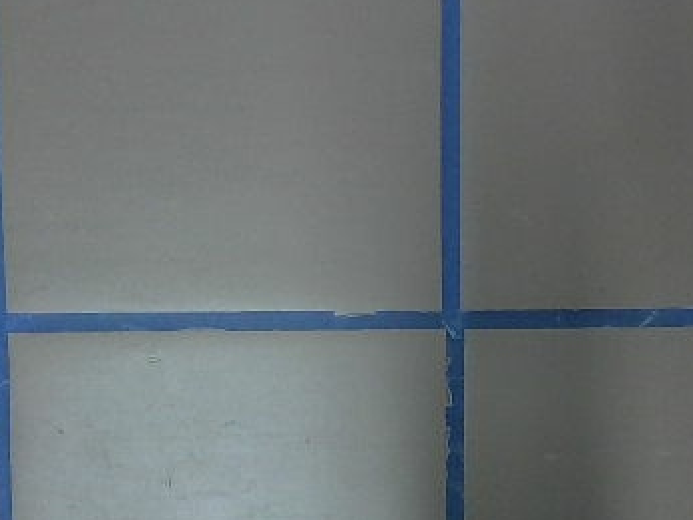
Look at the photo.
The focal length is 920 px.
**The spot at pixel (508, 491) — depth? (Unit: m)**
0.485 m.

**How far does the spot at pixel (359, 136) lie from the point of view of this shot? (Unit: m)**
0.489 m.

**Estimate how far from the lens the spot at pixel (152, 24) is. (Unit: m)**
0.492 m.

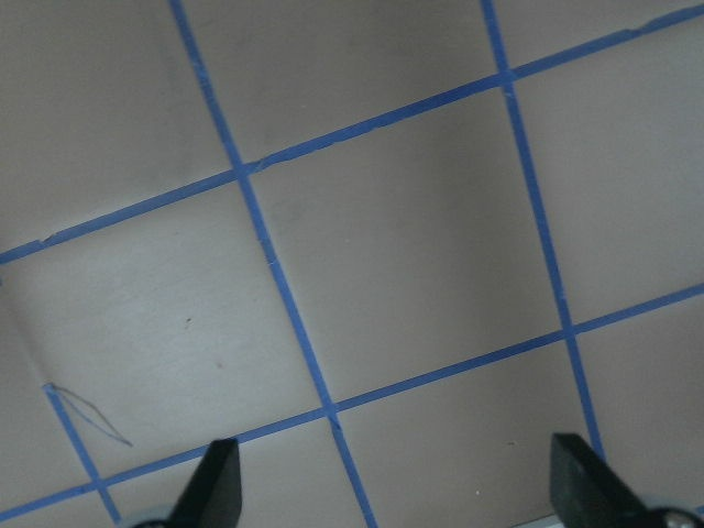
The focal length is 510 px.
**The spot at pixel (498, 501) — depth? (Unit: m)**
0.529 m.

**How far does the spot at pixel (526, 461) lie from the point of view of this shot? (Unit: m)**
0.518 m.

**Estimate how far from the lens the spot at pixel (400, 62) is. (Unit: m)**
0.429 m.

